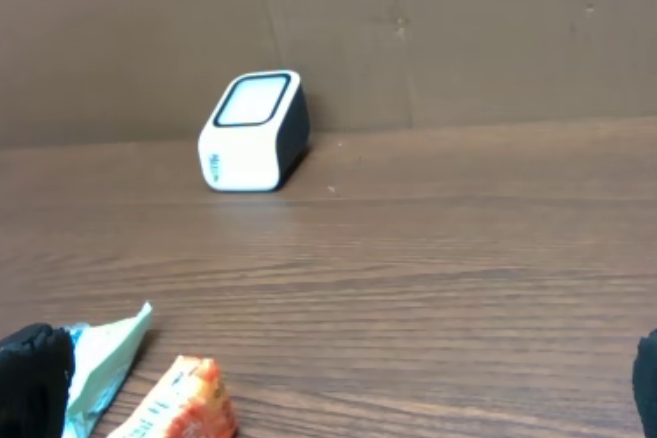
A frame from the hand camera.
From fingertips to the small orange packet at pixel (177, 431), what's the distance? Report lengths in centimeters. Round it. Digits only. 22
